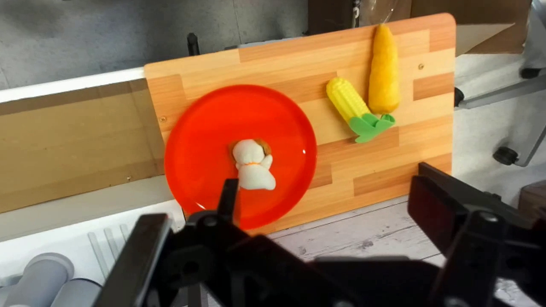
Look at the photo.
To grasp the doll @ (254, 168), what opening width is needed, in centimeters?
Approx. 4.2 cm
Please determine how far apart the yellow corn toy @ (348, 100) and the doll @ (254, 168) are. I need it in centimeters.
Approx. 13.6 cm
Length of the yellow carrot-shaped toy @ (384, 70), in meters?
Approx. 0.108 m
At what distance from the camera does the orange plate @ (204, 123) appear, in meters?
Approx. 0.371 m
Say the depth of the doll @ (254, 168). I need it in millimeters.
Approx. 354 mm
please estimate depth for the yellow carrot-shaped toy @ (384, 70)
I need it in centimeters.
Approx. 37.2 cm
